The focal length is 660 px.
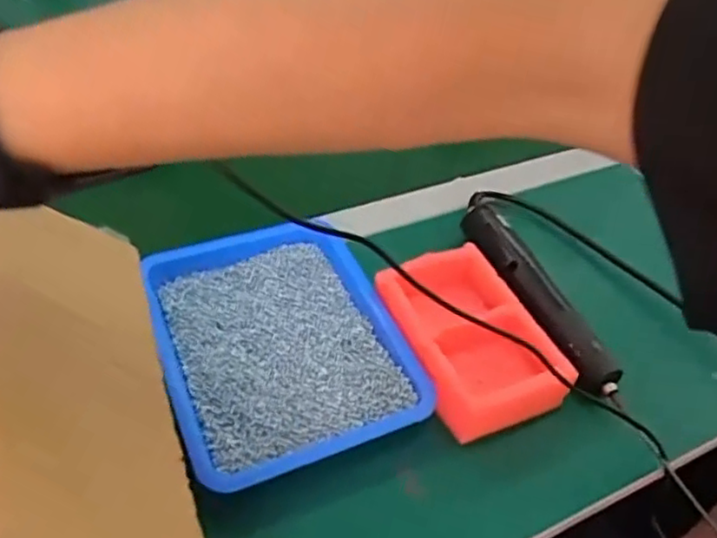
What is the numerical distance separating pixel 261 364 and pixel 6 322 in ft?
0.728

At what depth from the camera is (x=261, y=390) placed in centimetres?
47.6

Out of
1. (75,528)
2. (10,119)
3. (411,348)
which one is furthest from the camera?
(411,348)

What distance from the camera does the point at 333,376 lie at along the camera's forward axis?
49.2 centimetres

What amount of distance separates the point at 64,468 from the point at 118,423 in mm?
38

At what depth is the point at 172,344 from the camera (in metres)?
0.503

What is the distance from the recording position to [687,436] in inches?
26.18

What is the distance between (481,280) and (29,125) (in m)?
0.395

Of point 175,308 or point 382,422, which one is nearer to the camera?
point 382,422

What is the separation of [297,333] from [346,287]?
0.201ft

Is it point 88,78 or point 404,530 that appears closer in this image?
point 88,78

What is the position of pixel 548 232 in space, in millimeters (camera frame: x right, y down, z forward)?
(188, -36, 656)

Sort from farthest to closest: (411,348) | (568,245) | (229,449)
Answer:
(568,245)
(411,348)
(229,449)

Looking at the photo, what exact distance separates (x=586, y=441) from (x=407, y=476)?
0.136 meters

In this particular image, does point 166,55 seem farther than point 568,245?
No

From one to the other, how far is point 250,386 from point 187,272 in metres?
0.130

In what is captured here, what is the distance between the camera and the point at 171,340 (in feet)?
1.658

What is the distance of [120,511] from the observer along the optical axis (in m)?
0.282

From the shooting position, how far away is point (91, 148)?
22.1 cm

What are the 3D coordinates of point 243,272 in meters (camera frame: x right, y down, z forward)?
(-0.098, 0.003, 0.565)

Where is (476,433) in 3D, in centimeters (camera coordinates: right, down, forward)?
(8.5, 11.8, 47.3)

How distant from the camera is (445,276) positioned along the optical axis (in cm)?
54.6

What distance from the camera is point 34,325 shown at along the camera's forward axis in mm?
303
